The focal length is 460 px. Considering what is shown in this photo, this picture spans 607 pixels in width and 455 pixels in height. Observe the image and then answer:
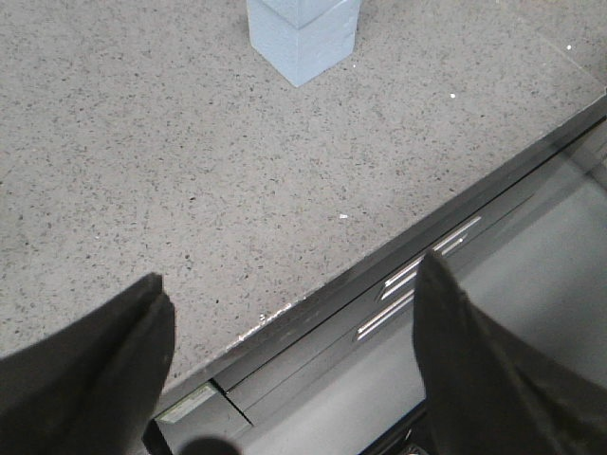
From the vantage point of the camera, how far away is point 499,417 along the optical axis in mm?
79

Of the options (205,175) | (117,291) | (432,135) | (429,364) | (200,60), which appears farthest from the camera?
(200,60)

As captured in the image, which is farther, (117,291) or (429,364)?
(117,291)

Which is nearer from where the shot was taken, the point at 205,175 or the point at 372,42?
the point at 205,175

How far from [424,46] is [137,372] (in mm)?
361

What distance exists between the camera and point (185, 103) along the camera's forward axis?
35.1 cm

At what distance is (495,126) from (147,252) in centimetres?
26.3

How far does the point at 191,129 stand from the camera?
0.340 meters

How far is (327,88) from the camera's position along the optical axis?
36.2cm

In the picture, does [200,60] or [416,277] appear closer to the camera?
[416,277]

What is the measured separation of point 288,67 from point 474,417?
1.000ft

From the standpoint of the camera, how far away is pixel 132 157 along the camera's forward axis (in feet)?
1.074

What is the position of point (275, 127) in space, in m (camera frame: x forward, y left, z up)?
(0.343, 0.021, 0.058)

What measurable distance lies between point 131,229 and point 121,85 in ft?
0.405

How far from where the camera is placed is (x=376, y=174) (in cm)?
32.7

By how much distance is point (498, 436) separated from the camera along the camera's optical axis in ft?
0.258

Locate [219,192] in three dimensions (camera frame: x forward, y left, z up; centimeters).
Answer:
(31.6, 5.8, 0.9)

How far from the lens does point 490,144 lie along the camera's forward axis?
0.342 metres

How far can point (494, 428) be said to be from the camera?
0.261ft

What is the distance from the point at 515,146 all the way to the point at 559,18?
0.493 ft

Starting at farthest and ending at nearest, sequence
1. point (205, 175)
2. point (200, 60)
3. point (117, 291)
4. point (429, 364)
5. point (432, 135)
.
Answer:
1. point (200, 60)
2. point (432, 135)
3. point (205, 175)
4. point (117, 291)
5. point (429, 364)

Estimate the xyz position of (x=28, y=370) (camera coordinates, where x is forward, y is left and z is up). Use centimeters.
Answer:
(6.9, 4.1, -2.4)

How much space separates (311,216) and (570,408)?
0.811 ft
